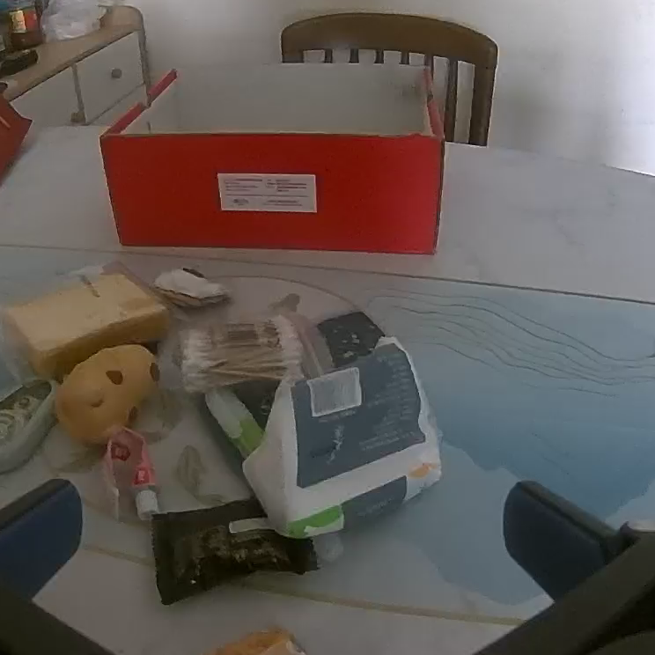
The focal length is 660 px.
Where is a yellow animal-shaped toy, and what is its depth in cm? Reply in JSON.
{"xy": [97, 401], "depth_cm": 35.5}
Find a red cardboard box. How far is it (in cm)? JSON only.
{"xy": [317, 155], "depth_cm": 49.0}
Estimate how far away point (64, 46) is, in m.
1.202
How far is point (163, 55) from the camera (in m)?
1.395
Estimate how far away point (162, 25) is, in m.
1.348
